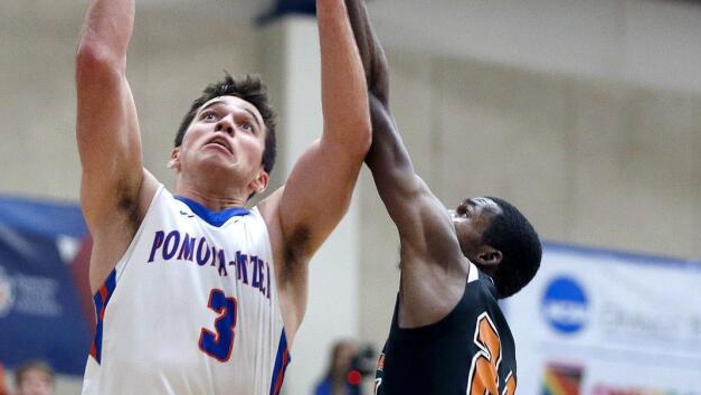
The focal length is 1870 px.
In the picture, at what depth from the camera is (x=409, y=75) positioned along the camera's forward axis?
63.1 feet

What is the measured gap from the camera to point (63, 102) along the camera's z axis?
1760cm

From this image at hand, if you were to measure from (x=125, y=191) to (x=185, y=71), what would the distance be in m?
12.6

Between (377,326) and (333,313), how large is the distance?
2.85 ft

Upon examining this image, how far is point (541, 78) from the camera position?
20032mm

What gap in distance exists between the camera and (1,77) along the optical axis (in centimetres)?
1728

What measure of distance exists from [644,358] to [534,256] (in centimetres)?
1370

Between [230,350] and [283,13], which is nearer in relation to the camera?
[230,350]

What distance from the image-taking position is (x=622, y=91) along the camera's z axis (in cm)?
2041

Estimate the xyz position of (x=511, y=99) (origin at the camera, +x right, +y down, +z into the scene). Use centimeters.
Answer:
(170, -104, 1983)

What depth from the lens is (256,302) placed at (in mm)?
5587

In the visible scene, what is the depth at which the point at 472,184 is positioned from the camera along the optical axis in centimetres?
1945

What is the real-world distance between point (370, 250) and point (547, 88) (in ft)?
9.31

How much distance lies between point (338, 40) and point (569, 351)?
44.9ft

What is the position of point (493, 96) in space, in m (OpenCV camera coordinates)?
(1.51, -1.06, 19.73)

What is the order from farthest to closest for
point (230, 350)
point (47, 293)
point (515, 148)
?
point (515, 148), point (47, 293), point (230, 350)

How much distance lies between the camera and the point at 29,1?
17444 mm

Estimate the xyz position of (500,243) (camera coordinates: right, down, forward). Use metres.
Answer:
(0.48, 0.15, 5.95)

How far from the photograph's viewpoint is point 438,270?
18.6ft

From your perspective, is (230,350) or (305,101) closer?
(230,350)

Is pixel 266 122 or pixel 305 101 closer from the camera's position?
pixel 266 122

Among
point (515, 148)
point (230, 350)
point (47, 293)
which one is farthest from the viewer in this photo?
point (515, 148)

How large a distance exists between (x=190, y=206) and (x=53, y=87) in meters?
12.1
